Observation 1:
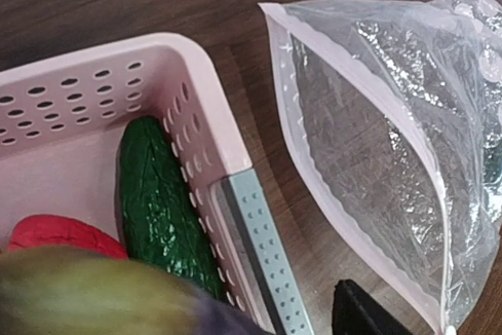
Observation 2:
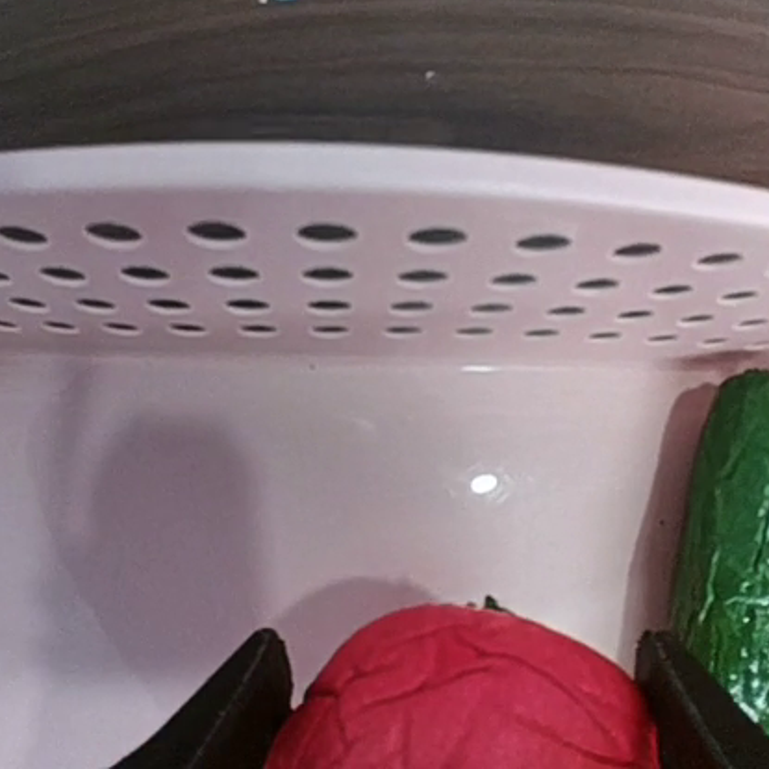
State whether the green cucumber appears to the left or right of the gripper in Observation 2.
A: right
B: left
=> A
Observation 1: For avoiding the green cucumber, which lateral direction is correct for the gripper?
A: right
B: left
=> A
